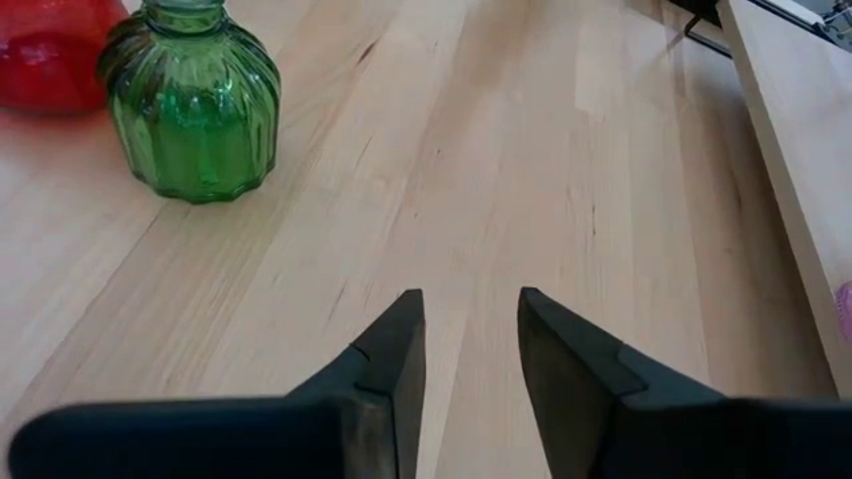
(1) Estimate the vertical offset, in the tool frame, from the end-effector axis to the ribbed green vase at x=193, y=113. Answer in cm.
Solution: Move 4.4 centimetres up.
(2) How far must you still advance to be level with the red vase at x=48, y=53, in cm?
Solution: 8.7 centimetres along the approach axis.
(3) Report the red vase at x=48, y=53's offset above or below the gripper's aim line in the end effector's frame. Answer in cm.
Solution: Shift 6.5 centimetres up.
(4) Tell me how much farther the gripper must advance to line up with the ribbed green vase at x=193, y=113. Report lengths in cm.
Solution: Something like 6.6 centimetres.
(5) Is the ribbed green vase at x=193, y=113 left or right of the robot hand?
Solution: Pretty sure it's left.
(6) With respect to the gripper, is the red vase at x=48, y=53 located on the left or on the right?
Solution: Pretty sure it's left.
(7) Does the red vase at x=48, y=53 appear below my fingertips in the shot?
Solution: No.
